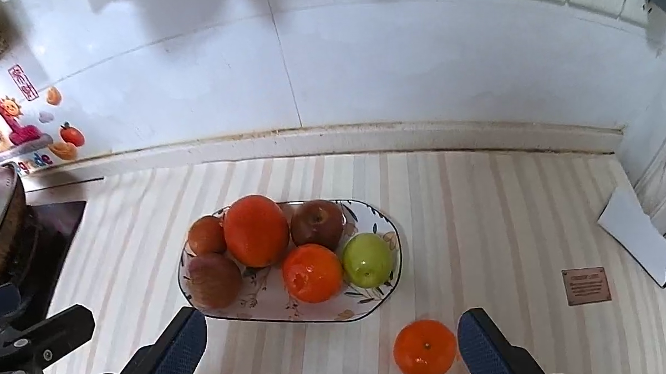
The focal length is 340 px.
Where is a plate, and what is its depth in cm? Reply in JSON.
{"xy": [264, 300], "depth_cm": 38.9}
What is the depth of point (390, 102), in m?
0.445
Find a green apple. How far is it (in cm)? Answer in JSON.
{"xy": [365, 255], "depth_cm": 34.8}
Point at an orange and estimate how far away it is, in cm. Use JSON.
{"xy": [313, 272], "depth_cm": 34.4}
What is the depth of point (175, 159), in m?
0.541
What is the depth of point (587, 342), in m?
0.301
